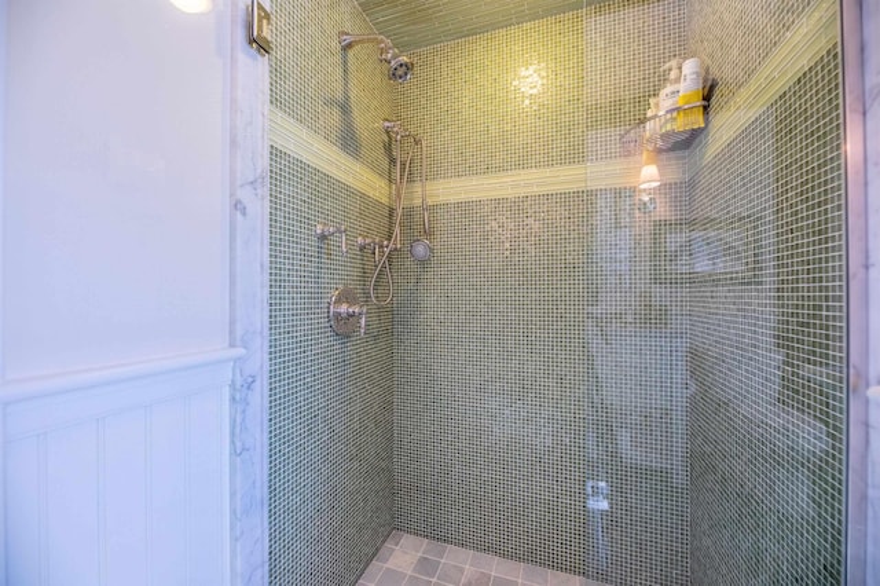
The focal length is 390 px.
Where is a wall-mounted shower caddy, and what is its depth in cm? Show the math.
Position in the image: (664, 138)
Endpoints: (623, 153), (714, 91)
Apparent size = sqrt((714 - 623)^2 + (153 - 91)^2) = 110 px
Actual size ≈ 34.2 cm
Distance = focal length * actual size / apparent size = 390 * 34.2 / 110 = 121.3 cm
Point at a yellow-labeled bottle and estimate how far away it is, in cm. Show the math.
Position in the image: (690, 96)
Endpoints: (688, 129), (695, 57)
Apparent size = sqrt((695 - 688)^2 + (129 - 57)^2) = 72 px
Actual size ≈ 20.3 cm
Distance = focal length * actual size / apparent size = 390 * 20.3 / 72 = 110.0 cm
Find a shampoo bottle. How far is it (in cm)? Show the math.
Position in the image: (670, 95)
Endpoints: (664, 131), (675, 59)
Apparent size = sqrt((675 - 664)^2 + (131 - 59)^2) = 73 px
Actual size ≈ 21.0 cm
Distance = focal length * actual size / apparent size = 390 * 21.0 / 73 = 112.2 cm
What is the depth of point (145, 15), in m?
0.72
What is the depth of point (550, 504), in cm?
132.5
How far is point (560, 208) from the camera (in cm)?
133.4
